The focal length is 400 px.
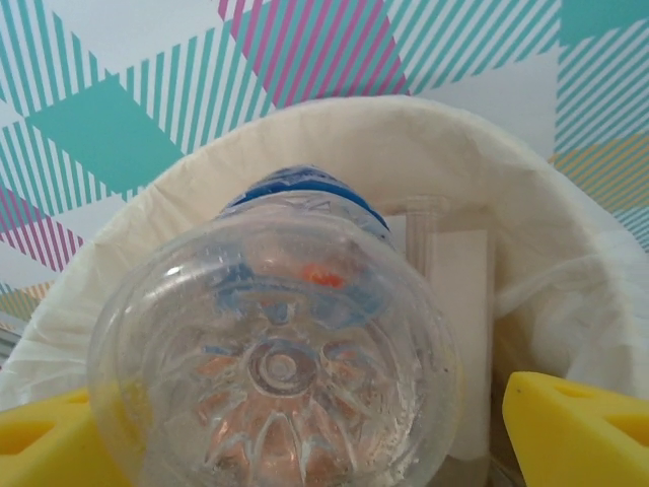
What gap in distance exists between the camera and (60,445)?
0.063m

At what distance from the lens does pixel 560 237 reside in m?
0.129

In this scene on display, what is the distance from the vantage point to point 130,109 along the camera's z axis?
27.7 cm

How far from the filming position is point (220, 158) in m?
0.244

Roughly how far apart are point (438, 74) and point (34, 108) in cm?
27.8

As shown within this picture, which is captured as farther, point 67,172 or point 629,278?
point 67,172

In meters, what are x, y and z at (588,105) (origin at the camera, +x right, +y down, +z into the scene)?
(0.176, -0.092, 0.258)

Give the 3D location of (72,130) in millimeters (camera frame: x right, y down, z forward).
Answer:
(-184, -85, 294)

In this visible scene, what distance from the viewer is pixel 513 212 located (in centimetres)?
15.6

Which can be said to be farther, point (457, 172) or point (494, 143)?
point (457, 172)

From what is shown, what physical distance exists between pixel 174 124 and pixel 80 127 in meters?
0.072

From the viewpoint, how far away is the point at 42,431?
6.9cm

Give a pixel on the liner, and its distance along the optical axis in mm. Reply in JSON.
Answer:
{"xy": [122, 264], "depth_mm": 245}

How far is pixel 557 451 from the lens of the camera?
0.074 m

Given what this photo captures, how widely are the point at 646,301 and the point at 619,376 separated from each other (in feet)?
0.068

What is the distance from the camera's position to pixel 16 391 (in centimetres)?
20.1

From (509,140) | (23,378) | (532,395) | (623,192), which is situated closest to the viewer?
(532,395)

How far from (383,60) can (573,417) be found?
22.3 cm
